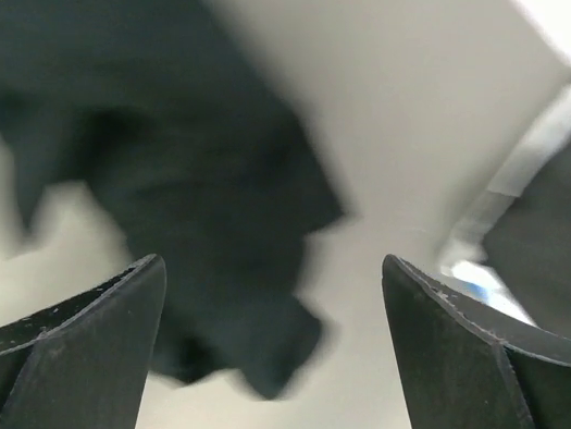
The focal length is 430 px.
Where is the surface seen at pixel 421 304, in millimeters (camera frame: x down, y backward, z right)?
(23, -111, 35)

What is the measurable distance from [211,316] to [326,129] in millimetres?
159

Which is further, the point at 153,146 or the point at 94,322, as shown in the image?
the point at 153,146

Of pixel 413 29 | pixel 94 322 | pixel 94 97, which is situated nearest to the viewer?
pixel 94 322

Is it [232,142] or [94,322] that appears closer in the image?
[94,322]

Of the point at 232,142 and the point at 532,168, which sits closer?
the point at 232,142

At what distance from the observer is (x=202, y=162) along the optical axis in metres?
0.289

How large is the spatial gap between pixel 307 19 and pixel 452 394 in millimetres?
282

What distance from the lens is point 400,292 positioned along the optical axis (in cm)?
12.9

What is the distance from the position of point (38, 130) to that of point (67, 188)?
4.4 centimetres

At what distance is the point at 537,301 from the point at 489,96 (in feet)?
0.519

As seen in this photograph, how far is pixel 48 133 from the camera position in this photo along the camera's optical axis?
11.15 inches

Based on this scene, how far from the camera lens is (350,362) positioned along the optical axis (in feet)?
1.136

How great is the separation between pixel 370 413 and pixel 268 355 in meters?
0.113

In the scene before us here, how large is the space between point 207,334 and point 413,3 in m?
0.283

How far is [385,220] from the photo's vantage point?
0.334m

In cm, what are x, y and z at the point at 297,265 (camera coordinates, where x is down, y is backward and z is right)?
(3.7, -31.6, 0.9)

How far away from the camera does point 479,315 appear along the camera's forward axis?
0.095 metres

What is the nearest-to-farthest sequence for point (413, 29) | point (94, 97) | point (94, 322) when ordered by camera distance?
point (94, 322), point (94, 97), point (413, 29)

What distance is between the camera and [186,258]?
0.943ft

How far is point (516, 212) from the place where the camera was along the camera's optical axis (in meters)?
0.307

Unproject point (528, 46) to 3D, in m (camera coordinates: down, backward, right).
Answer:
(-0.132, -0.329, 0.190)

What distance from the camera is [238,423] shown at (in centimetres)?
34.1
